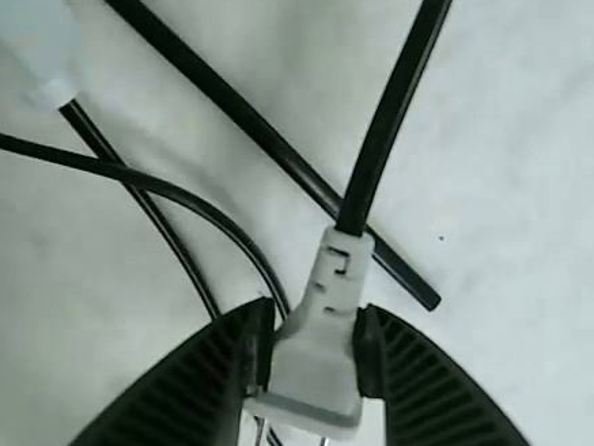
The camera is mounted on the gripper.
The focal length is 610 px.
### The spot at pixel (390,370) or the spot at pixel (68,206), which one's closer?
The spot at pixel (390,370)

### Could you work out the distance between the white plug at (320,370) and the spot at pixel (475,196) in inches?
2.5 in

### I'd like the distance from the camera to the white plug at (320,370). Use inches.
4.7 in

